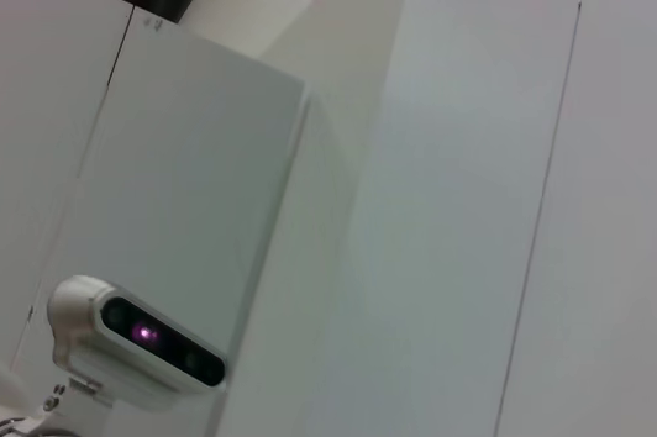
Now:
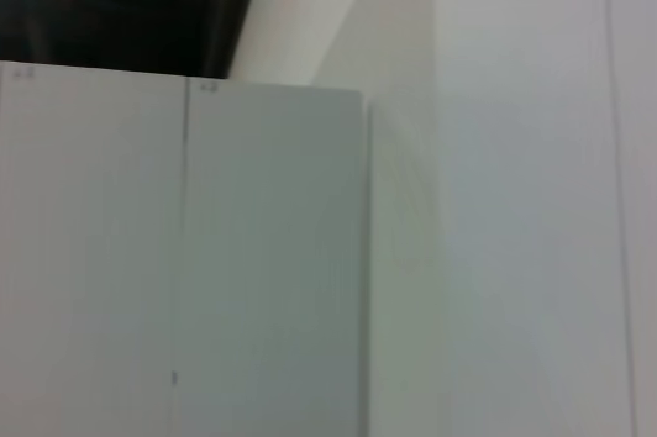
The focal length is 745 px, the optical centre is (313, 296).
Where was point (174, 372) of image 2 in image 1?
[29, 303]
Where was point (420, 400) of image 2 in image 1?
[280, 397]
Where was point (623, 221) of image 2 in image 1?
[532, 264]
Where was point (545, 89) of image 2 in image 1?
[491, 122]
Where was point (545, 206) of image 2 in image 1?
[460, 234]
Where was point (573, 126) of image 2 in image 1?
[509, 163]
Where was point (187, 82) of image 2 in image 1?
[133, 10]
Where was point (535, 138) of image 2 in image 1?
[468, 166]
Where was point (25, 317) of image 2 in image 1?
out of view
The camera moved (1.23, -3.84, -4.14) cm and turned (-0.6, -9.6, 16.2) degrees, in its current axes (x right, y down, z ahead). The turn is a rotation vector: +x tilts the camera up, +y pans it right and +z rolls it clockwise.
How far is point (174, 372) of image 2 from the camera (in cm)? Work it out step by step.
In image 1: (29, 303)
Lens distortion: small
With the camera's turn undone = (29, 303) rotated by (0.6, 9.6, -16.2) degrees = (174, 353)
Shift in y = 353 - 372 = -19 px
Pixels from centre = 353 - 296 = 57 px
Depth = (focal length · move down - pixels from centre · move ahead) / shift = (745 · (-3.84) - 57 · (-4.14)) / (-19) = (-2860.8 - (-235.98)) / (-19) = -2624.82 / (-19) = 138.1 cm
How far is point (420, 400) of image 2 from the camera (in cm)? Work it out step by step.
In image 1: (280, 397)
Lens distortion: small
With the camera's turn undone = (280, 397) rotated by (0.6, 9.6, -16.2) degrees = (432, 378)
Shift in y = 378 - 400 = -22 px
Pixels from centre = 378 - 296 = 82 px
Depth = (focal length · move down - pixels from centre · move ahead) / shift = (745 · (-3.84) - 82 · (-4.14)) / (-22) = (-2860.8 - (-339.48)) / (-22) = -2521.32 / (-22) = 114.6 cm
